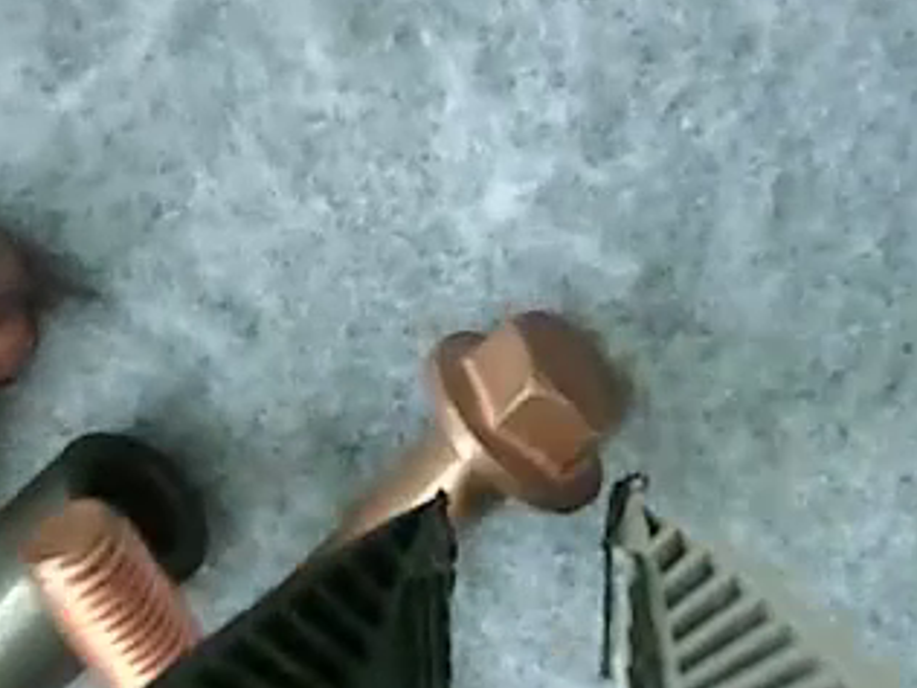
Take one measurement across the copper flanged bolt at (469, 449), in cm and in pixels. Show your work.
Actual size ≈ 1.8 cm
Edges: (452, 335), (480, 513)
Size in pixels = √((480 - 452)² + (513 - 335)²) = 180 px
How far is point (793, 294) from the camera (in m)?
0.128
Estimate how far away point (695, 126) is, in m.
0.121
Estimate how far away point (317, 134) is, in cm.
12.4
